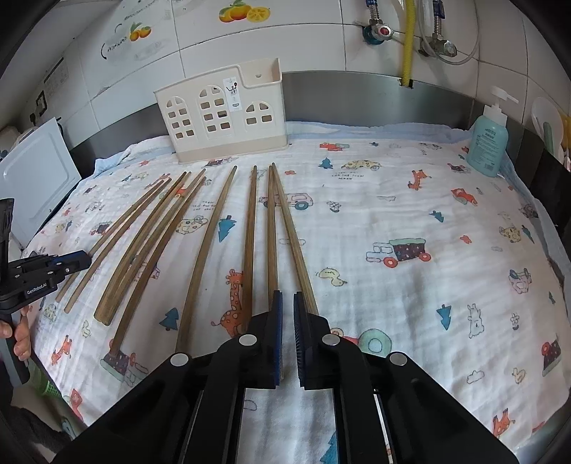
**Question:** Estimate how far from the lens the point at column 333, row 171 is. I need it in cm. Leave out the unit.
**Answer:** 25.3

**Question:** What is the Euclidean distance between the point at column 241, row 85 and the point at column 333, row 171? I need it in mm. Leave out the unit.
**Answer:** 171

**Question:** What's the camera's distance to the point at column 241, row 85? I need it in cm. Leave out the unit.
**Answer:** 23.4

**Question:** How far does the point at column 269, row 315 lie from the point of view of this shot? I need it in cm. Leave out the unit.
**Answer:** 9.6

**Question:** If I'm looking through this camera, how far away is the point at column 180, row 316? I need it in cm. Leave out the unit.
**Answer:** 14.2

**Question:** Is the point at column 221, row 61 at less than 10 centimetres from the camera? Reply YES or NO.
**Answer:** NO

